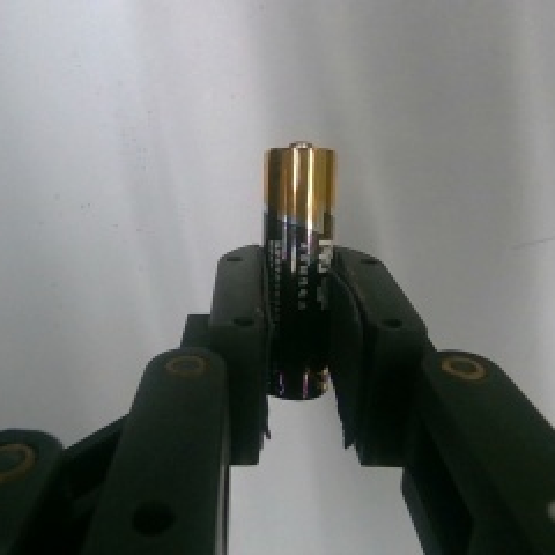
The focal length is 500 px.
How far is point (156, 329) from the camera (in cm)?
18.8
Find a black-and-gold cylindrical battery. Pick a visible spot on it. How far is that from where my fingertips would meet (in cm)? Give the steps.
Where the fingertips would meet: pixel (295, 306), depth ≈ 11.2 cm
Black-and-gold cylindrical battery: pixel (299, 176), depth ≈ 9.6 cm
Ahead = object depth - fingertip depth = 9.6 - 11.2 = -1.6 cm
Right of the fingertips ≈ 0.0 cm
Down from the fingertips ≈ -2.6 cm
Distance = √(ahead² + right² + down²) = √((-1.6)² + 0.0² + (-2.6)²) = 3.1 cm
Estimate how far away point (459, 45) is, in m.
0.175
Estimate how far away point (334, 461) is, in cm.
20.0
